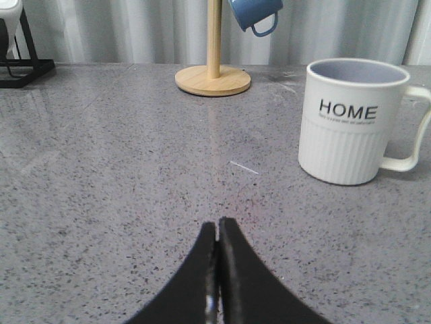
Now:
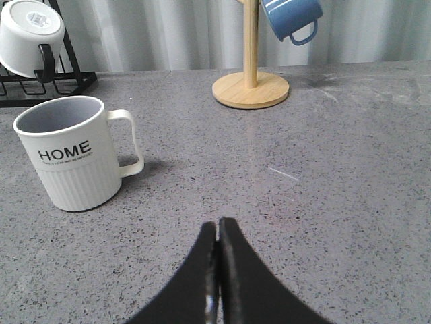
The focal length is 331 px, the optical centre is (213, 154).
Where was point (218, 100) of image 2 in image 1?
[180, 87]
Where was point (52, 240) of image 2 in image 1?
out of view
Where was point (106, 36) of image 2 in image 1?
[68, 25]
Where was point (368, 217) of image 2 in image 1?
[322, 183]
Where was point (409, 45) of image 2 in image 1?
[361, 52]
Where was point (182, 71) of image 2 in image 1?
[146, 65]
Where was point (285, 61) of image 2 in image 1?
[247, 61]
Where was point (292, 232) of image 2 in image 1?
[249, 195]
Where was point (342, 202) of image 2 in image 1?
[298, 171]
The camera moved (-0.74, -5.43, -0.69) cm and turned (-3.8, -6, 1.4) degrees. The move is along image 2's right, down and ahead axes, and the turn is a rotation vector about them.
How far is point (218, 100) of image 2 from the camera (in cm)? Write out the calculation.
In image 1: (180, 87)
Lens distortion: small
Without the rotation = (180, 87) rotated by (3.8, 6, -1.4) degrees = (213, 65)
Shift in y = 65 - 100 = -35 px
Pixels from centre = 65 - 154 = -89 px
Depth = (focal length * move down - pixels from centre * move ahead) / shift = (331 * (-5.43) - (-89) * (-0.69)) / (-35) = (-1797.33 - 61.41) / (-35) = -1858.74 / (-35) = 53.1 cm
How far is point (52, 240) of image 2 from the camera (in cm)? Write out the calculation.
In image 1: out of view, so can't triangulate
Depth ≈ 31.5 cm
